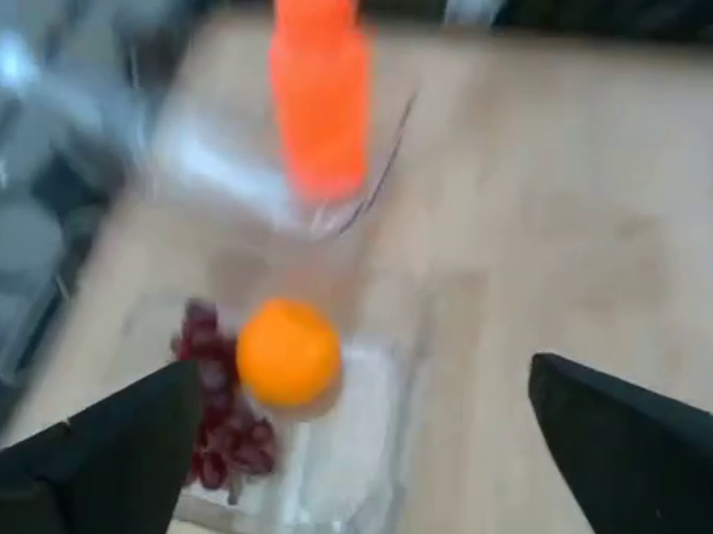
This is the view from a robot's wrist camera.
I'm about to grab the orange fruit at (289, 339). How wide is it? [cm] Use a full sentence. The estimated width of the orange fruit at (289, 339) is 7.2 cm.
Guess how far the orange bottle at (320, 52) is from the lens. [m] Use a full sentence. Measured from the camera, the orange bottle at (320, 52) is 0.331 m away.
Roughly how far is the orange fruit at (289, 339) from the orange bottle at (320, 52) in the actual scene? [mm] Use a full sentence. The direct distance between the orange fruit at (289, 339) and the orange bottle at (320, 52) works out to 191 mm.
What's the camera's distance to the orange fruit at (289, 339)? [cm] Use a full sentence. The orange fruit at (289, 339) sits 33.5 cm from the camera.
